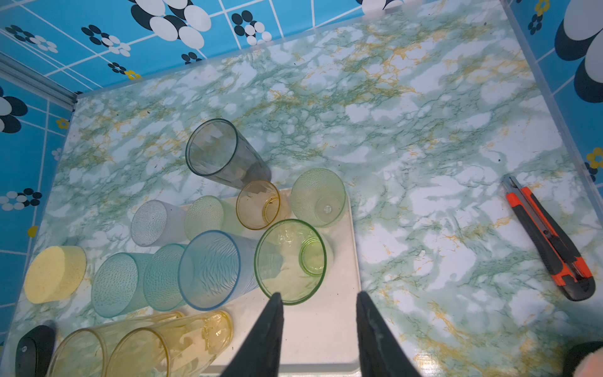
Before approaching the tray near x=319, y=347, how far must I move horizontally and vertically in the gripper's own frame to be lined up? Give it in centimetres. 0.3 to the right, then 26.9 down
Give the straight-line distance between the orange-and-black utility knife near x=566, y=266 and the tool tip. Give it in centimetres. 37.9
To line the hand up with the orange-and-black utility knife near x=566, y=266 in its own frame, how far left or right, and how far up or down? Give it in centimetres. 32.9 to the right, then 13.0 down
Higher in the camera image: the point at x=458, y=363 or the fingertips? the fingertips
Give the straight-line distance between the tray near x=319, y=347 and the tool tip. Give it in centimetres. 29.5
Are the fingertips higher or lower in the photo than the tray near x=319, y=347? higher
